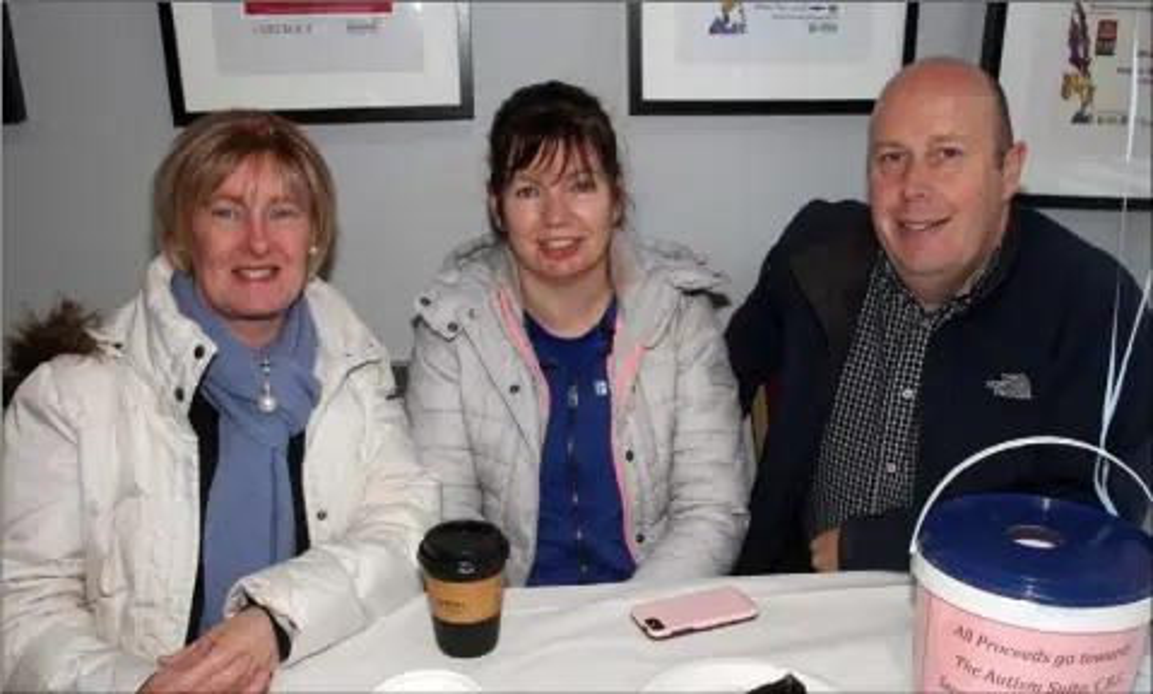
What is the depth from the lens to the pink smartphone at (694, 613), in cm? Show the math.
Edges: (636, 624), (752, 600)
True span parallel to the image plane ≈ 12.9 cm
Span in pixels = √((752 - 636)² + (624 - 600)²) = 118 px
Focal length ≈ 1020 px
Depth = focal length · true span / span in pixels = 1020 · 12.9 / 118 = 111.5 cm
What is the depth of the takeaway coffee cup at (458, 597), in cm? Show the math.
Edges: (463, 519), (463, 658)
True span parallel to the image plane ≈ 14.2 cm
Span in pixels = 658 - 519 = 139 px
Depth = focal length · true span / span in pixels = 1020 · 14.2 / 139 = 104.2 cm
